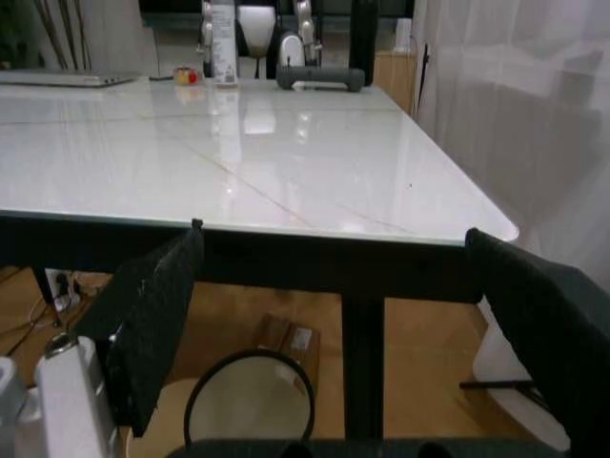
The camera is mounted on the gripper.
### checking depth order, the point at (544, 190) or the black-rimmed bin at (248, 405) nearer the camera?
the black-rimmed bin at (248, 405)

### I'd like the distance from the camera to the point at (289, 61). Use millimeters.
roughly 1061 millimeters

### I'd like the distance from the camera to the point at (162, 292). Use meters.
roughly 0.087 meters

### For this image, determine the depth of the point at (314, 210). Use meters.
roughly 0.237 meters

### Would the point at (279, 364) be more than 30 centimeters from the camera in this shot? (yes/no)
yes

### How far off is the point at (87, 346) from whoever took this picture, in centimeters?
roughly 6.4 centimeters

